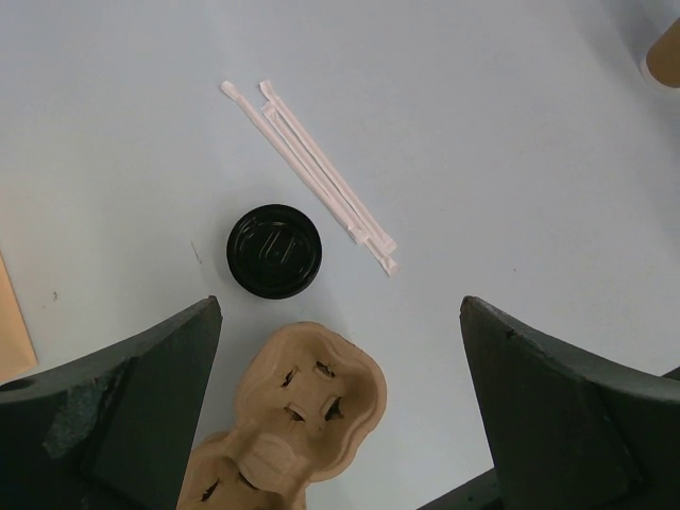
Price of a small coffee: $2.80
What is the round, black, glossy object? A plastic cup lid
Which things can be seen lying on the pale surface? Wrapped straws, black lid, cardboard drink carrier, brown objects at the edges
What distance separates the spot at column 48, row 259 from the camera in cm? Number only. 40.7
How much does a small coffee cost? $2.80
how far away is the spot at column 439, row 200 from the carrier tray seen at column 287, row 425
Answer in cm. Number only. 27.9
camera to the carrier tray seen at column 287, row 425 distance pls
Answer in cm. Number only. 33.0
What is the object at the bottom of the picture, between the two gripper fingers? A molded cardboard drink carrier
